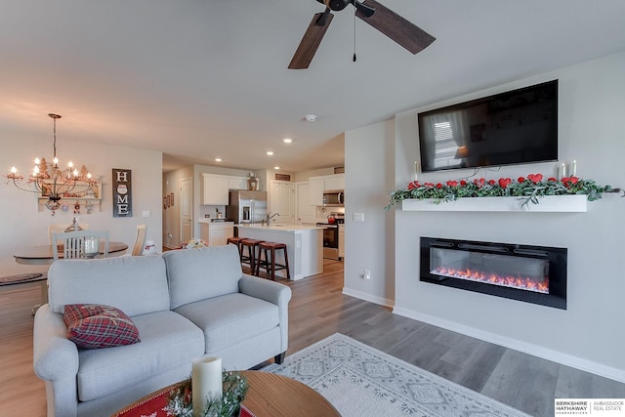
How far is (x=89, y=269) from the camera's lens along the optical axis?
1.99m

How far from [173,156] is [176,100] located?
3726 mm

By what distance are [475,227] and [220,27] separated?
2.85 metres

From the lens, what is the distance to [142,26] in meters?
1.80

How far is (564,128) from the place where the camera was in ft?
7.74

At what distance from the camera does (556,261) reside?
2.39 meters

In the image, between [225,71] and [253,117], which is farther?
[253,117]

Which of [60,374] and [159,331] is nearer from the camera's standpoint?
[60,374]

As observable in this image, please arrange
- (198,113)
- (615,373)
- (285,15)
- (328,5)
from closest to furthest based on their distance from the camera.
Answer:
1. (328,5)
2. (285,15)
3. (615,373)
4. (198,113)

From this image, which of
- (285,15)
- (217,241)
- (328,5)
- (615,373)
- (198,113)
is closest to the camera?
(328,5)

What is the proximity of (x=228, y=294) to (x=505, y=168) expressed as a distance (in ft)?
9.45

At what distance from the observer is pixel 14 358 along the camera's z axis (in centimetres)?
232

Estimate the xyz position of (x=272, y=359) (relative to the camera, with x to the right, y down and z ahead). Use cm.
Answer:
(-34, 130, 239)

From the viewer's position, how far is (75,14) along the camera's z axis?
1.68 meters

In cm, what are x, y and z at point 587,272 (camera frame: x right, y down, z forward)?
(226, 53, 228)

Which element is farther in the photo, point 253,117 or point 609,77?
point 253,117

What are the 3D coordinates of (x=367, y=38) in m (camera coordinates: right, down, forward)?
(0.38, -1.18, 1.94)

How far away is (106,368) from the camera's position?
57.2 inches

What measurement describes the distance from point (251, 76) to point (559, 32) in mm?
2292

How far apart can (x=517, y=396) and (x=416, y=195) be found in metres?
1.81

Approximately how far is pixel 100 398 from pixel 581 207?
346 centimetres

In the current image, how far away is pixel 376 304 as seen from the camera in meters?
3.78

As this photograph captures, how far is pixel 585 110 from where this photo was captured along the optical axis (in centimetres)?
229
